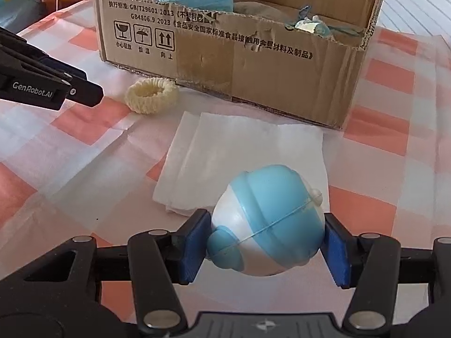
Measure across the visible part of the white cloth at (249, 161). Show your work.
Real size ~ 11.6 cm
Opposite edges: (164, 163), (323, 160)
Apparent size = sqrt((323 - 164)**2 + (163 - 160)**2) = 159 px
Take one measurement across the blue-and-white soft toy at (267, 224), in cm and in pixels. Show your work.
Real size ~ 4.0 cm
Opposite edges: (259, 275), (278, 164)
Apparent size = sqrt((278 - 259)**2 + (275 - 164)**2) = 113 px
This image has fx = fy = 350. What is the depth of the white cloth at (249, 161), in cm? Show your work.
Depth = focal length * real size / apparent size = 350 * 11.6 / 159 = 25.5 cm
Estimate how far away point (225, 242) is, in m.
0.11
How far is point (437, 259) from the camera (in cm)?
7.8
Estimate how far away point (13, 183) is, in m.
0.20
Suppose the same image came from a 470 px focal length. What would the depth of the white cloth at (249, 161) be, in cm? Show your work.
Depth = focal length * real size / apparent size = 470 * 11.6 / 159 = 34.3 cm
